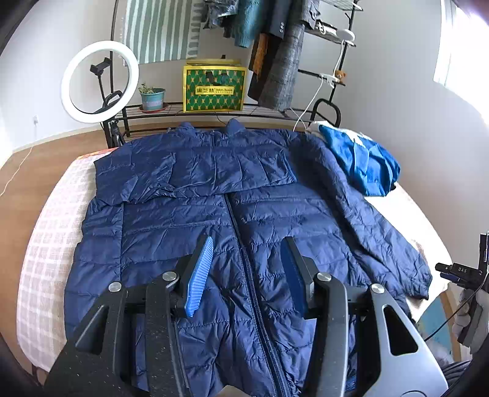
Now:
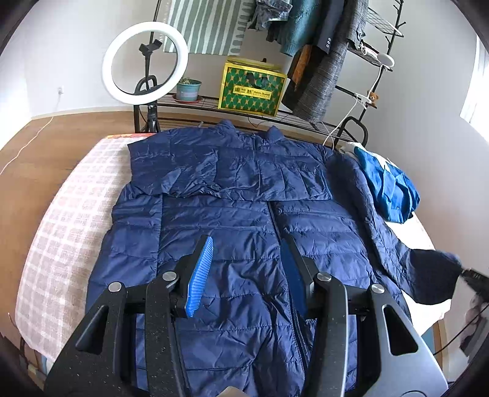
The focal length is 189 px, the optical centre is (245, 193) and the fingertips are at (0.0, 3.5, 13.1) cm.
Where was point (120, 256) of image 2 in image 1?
[88, 265]
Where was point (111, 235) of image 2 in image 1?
[79, 247]
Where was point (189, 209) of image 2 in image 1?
[146, 212]
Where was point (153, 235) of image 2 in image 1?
[115, 242]
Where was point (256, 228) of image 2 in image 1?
[210, 222]
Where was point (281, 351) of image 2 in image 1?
[240, 348]
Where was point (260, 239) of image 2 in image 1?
[213, 233]
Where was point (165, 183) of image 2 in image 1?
[124, 192]
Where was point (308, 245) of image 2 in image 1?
[266, 233]
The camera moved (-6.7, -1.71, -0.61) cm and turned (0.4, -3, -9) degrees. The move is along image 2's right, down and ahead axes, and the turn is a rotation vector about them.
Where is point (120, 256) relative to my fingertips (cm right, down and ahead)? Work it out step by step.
In image 1: (88, 265)
Lens distortion: too large to triangulate
Depth by eye ≈ 21.8 cm
Right of the camera ≈ -18.0 cm
Down from the camera ≈ 9.2 cm
From the fingertips = (right, down, depth) − fingertips = (-18.0, 9.2, 21.8) − (0.0, 3.5, 13.1) = (-18.0, 5.7, 8.7) cm
Between the fingers? no
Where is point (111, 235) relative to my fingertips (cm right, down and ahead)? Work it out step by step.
In image 1: (79, 247)
Lens distortion: too large to triangulate
Depth by eye ≈ 23.3 cm
Right of the camera ≈ -20.8 cm
Down from the camera ≈ 6.6 cm
From the fingertips = (right, down, depth) − fingertips = (-20.8, 6.6, 23.3) − (0.0, 3.5, 13.1) = (-20.8, 3.1, 10.2) cm
Between the fingers? no
